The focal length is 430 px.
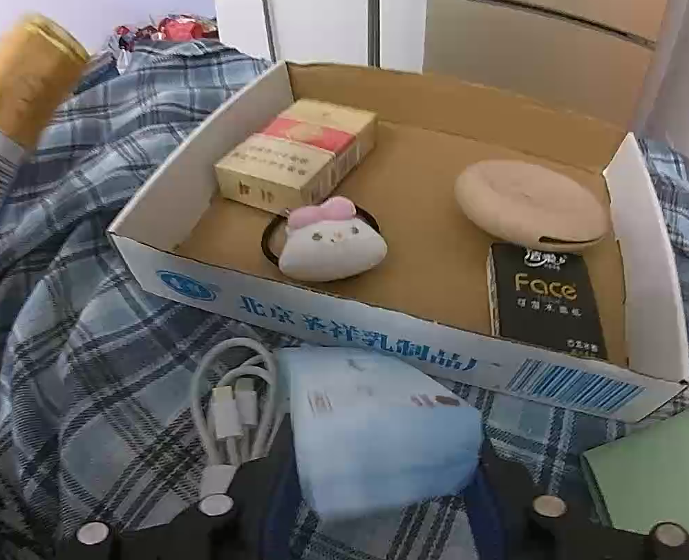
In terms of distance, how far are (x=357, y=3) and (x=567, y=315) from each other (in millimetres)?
1509

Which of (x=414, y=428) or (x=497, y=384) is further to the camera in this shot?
(x=497, y=384)

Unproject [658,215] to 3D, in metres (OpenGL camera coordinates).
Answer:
(0.152, 0.035, -0.165)

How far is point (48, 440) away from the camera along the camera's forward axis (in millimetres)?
136

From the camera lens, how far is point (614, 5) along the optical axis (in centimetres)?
61.5

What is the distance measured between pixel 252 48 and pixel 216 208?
5.357 feet

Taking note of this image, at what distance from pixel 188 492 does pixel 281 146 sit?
175mm

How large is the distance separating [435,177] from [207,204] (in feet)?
0.431

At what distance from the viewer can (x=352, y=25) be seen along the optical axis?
4.448 feet

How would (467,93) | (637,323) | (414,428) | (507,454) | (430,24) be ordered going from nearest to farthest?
(414,428)
(507,454)
(637,323)
(467,93)
(430,24)

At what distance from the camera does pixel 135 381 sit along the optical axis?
0.157m

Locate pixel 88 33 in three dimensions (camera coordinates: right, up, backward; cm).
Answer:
(-166.4, 161.3, -202.9)

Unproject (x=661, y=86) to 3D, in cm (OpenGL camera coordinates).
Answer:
(106.3, 70.1, -104.7)

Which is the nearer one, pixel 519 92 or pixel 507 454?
pixel 507 454

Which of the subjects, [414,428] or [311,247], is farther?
[311,247]

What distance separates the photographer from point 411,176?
0.790ft

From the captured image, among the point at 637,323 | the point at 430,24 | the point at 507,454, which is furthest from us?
the point at 430,24

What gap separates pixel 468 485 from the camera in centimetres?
9.4

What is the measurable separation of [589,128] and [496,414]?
0.195 meters

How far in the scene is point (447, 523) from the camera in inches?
4.95

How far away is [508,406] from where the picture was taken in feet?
0.503

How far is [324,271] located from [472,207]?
0.075 meters

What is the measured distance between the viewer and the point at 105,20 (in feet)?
6.865
